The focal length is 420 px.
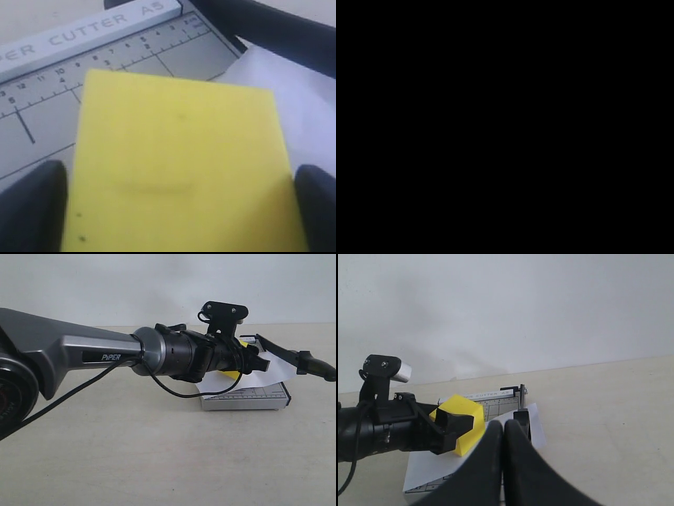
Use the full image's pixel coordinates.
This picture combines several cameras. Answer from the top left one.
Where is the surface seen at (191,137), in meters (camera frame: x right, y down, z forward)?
(0.006, 0.003, 0.117)

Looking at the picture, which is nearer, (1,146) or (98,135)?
(98,135)

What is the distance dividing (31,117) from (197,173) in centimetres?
12.4

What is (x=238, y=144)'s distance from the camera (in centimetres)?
11.9

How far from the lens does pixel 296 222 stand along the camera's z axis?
108mm

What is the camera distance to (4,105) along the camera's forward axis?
0.211 metres

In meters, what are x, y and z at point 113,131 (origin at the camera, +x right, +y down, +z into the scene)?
(-0.014, 0.001, 0.114)

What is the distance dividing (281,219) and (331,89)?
4.92 inches

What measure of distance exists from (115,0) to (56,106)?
0.084 meters

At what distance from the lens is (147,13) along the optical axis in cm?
24.3

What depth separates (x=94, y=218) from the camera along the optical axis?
0.099 metres

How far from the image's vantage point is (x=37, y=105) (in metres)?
0.213

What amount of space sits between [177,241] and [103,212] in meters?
0.018

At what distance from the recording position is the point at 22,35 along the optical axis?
11.37 inches

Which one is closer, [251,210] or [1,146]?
[251,210]

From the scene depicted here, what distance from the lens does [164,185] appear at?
107 mm

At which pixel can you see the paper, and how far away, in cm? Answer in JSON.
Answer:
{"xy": [328, 123], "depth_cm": 20.1}

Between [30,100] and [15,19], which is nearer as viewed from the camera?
[30,100]
